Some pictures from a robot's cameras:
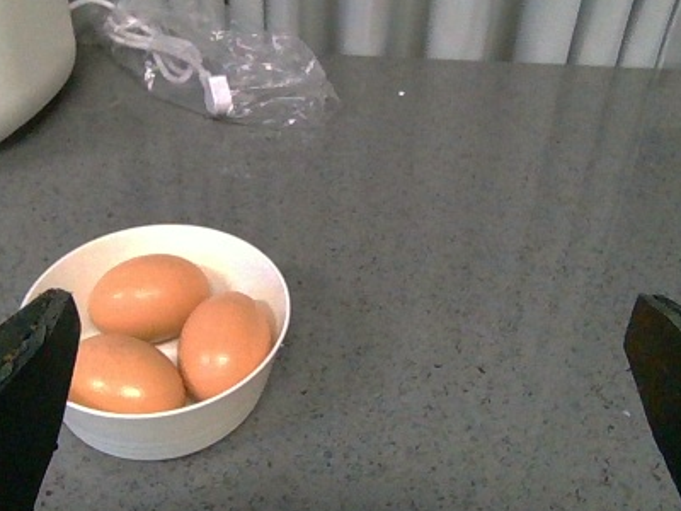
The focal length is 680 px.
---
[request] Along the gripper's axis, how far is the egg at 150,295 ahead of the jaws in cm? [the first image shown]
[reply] 16.5 cm
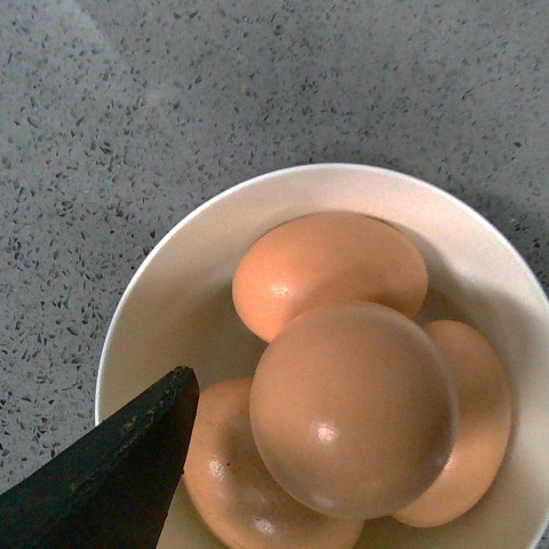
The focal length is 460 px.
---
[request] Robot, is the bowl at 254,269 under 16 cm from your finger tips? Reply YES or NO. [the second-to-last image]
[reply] NO
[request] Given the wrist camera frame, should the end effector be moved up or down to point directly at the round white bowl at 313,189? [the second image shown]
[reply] up
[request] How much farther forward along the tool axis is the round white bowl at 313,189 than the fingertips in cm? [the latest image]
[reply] 4.6 cm
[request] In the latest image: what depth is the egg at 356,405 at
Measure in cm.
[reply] 8.0 cm
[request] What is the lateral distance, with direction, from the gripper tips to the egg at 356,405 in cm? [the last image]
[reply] left 0.5 cm
